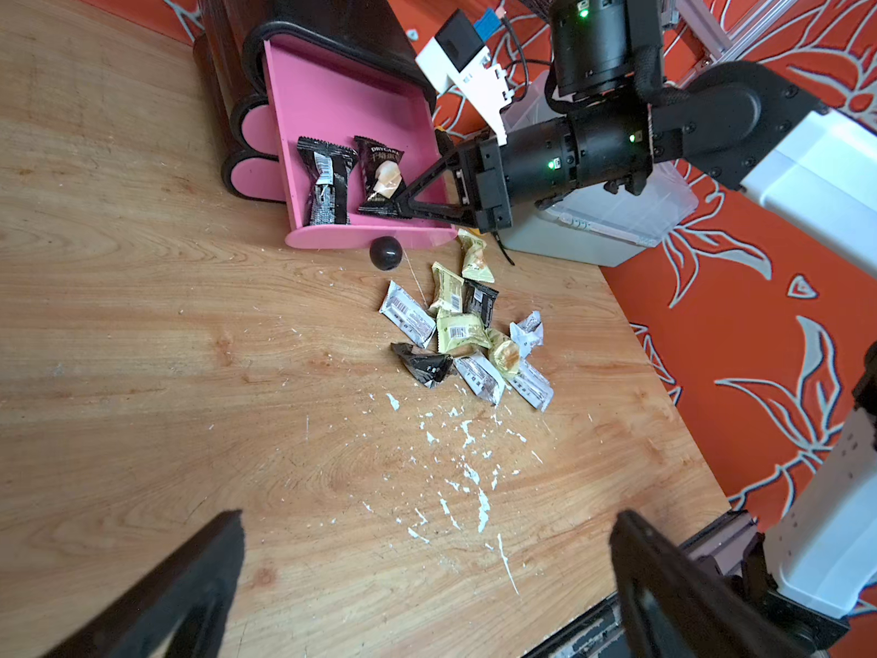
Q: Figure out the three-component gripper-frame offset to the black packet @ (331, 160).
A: 0.077 m left, then 0.059 m up, then 0.269 m forward
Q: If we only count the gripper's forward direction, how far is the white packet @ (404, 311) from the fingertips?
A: Approximately 0.328 m
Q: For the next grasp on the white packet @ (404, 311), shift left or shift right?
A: Left
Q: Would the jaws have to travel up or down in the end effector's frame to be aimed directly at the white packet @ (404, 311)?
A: Down
